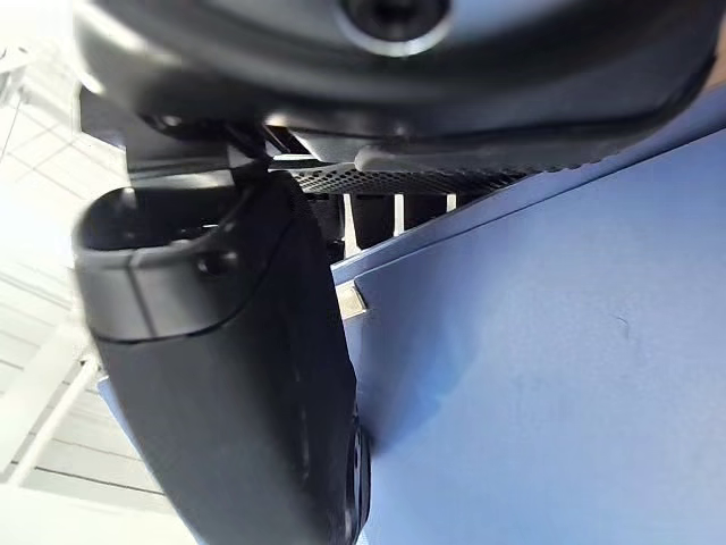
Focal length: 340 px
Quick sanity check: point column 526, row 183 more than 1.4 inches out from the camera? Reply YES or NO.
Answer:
YES
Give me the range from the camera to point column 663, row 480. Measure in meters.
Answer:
Around 0.089 meters.
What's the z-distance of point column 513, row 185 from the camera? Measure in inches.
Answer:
It's roughly 3.3 inches from the lens.
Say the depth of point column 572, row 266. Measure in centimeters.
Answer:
Point column 572, row 266 sits about 8.1 centimeters away.
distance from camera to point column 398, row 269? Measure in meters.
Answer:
The depth is 0.094 meters.
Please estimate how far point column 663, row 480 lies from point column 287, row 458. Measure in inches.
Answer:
Around 3.9 inches, point to point.
